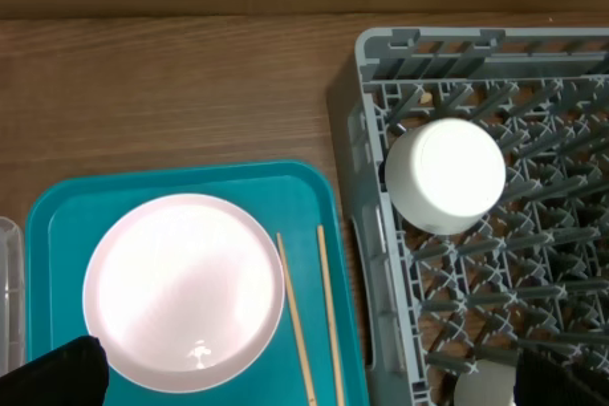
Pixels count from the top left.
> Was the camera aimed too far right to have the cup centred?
no
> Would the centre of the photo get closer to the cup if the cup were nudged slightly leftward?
yes
